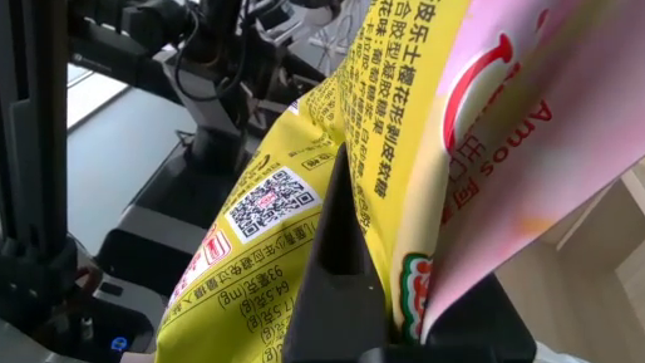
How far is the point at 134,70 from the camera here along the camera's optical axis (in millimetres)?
647

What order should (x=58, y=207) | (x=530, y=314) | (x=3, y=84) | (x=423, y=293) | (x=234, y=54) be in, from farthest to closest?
(x=530, y=314)
(x=234, y=54)
(x=58, y=207)
(x=3, y=84)
(x=423, y=293)

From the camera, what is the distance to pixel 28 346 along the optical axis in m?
0.455

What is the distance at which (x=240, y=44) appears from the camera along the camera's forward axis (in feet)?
1.942

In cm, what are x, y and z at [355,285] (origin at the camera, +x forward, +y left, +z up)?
(7.3, -0.6, -1.8)

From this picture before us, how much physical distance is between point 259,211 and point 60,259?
1.305ft

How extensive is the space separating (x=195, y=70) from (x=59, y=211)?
298 millimetres

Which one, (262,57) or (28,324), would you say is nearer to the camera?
(28,324)

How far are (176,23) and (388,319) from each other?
0.614 meters

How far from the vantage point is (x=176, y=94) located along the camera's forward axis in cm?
64.8

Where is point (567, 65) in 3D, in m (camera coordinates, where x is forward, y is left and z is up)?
(0.055, -0.034, 0.016)

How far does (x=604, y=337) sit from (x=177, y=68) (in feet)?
2.918

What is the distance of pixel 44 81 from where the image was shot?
28.5 cm

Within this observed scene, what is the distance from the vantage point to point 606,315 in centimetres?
80.3

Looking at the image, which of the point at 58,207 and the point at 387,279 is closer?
the point at 387,279

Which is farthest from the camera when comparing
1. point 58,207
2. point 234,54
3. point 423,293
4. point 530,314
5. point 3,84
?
point 530,314

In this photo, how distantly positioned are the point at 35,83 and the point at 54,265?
20.7 centimetres

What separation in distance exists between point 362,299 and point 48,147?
33.9cm

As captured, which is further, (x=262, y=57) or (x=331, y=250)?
(x=262, y=57)

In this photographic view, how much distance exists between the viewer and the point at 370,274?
2.95 inches

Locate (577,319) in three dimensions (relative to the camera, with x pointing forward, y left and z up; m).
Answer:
(0.786, -0.499, -0.271)

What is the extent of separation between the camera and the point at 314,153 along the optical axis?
0.381 ft

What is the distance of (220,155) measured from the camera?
0.702m
